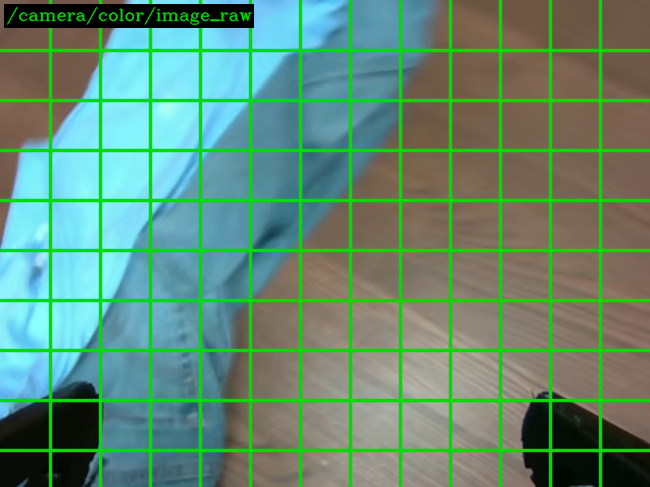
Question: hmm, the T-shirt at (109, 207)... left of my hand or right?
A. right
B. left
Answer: B

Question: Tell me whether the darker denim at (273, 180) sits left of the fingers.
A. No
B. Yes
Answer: B

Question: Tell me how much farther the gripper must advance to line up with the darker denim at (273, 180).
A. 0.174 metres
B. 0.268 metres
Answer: B

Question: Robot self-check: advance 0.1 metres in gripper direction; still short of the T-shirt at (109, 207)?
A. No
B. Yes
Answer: B

